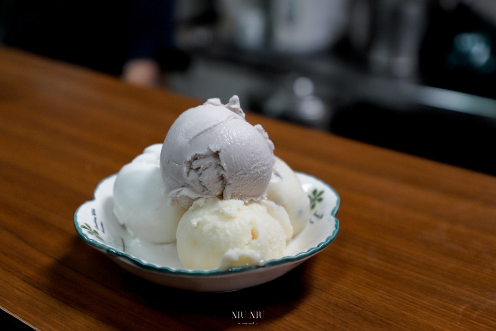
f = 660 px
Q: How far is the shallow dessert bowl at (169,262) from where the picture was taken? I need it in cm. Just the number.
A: 36.8
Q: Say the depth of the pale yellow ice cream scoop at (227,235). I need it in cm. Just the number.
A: 34.0
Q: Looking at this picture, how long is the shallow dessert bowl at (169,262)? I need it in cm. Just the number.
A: 13.6
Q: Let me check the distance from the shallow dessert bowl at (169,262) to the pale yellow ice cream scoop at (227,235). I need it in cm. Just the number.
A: 4.7
